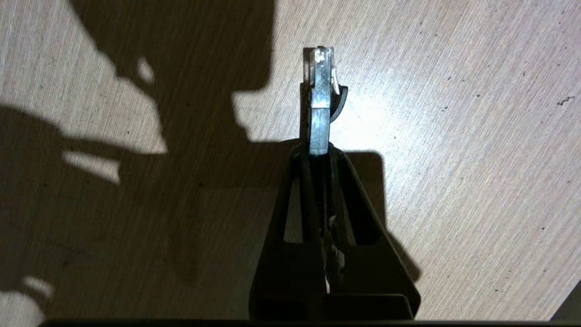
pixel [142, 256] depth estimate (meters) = 0.139
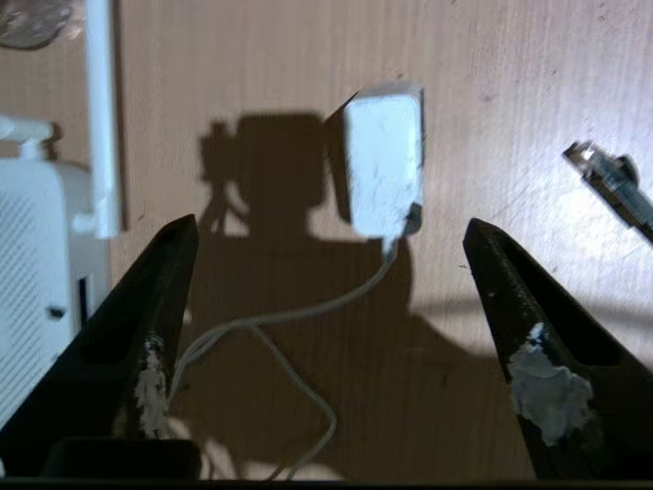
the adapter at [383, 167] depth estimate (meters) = 0.173
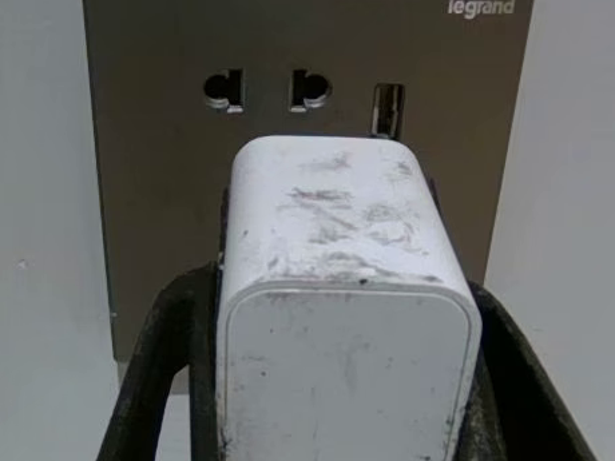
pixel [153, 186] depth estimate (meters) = 0.182
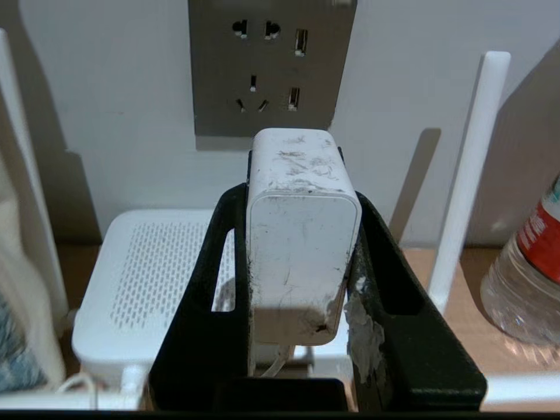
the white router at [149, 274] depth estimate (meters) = 0.239
